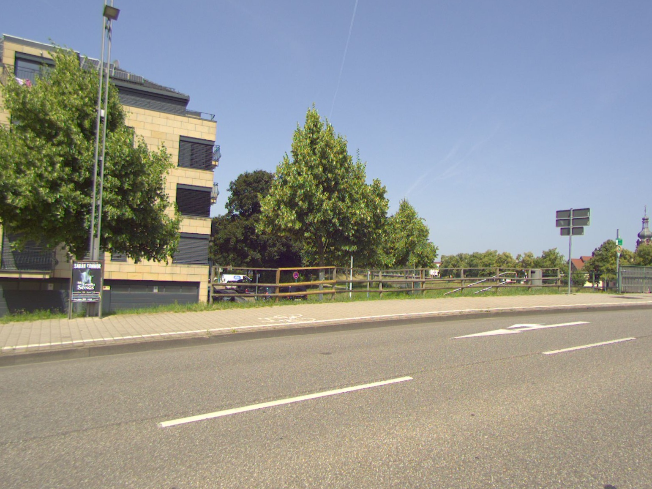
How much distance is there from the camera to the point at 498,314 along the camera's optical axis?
450 inches

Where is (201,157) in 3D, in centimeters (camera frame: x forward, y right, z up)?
(2408, -732, 488)

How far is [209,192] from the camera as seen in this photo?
29.8 m

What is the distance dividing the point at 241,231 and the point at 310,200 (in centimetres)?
3118

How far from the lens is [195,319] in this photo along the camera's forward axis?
8847mm

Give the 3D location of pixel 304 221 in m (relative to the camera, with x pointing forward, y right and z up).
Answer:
(14.38, -0.76, 0.76)

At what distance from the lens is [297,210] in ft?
47.3

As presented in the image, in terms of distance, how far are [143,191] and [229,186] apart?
3792 cm

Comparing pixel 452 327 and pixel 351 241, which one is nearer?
pixel 452 327

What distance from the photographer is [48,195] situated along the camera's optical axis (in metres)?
10.2

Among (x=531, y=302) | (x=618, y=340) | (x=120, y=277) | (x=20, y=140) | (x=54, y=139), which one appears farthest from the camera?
(x=120, y=277)

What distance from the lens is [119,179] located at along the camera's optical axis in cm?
1122

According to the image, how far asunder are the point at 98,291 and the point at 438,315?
8.25 metres

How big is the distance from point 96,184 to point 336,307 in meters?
7.06

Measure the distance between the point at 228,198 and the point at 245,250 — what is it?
22.9 ft

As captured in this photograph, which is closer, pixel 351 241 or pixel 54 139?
pixel 54 139

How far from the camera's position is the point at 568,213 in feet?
62.3

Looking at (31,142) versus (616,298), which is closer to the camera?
(31,142)

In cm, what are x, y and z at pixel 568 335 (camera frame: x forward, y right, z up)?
(808, 452, -164)

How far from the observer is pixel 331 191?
47.0ft

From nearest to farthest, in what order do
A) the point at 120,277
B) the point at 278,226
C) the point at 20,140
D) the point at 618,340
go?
the point at 618,340 → the point at 20,140 → the point at 278,226 → the point at 120,277

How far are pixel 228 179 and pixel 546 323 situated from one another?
141ft

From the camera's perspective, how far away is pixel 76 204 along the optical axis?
1092 centimetres
